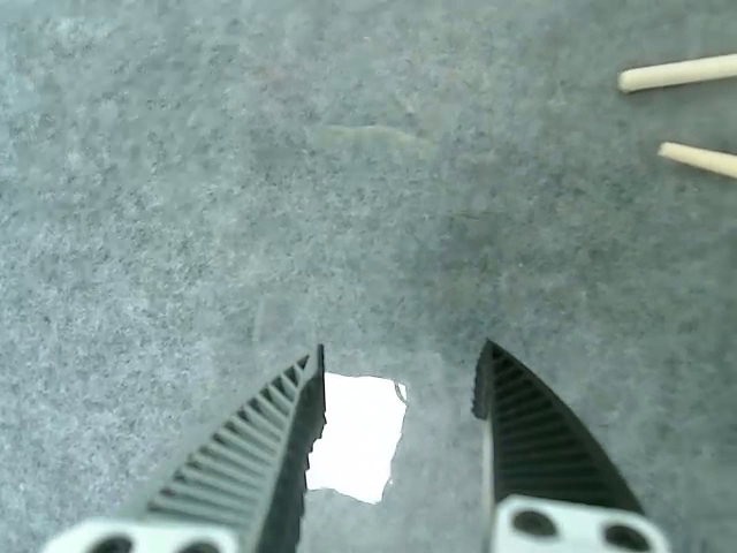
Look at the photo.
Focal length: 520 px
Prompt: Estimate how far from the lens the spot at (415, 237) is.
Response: 6.5 in or so.

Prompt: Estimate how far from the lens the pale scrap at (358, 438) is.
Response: 6.8 in or so.

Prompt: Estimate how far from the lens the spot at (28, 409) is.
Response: 7.8 in or so.

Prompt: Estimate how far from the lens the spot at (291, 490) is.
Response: 3.8 in or so.

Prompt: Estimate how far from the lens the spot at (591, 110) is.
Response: 6.0 in or so.

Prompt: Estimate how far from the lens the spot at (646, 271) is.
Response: 6.0 in or so.

